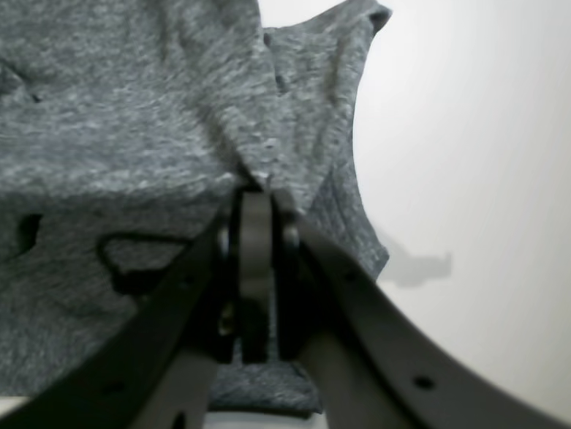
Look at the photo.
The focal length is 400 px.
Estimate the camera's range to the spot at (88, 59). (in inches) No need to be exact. 7 in.
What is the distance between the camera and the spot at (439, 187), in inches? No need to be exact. 10 in.
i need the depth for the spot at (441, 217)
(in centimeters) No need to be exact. 25 cm.
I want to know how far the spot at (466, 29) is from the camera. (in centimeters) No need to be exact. 25 cm.
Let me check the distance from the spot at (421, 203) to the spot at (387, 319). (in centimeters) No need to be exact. 19 cm.
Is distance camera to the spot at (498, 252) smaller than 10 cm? No.
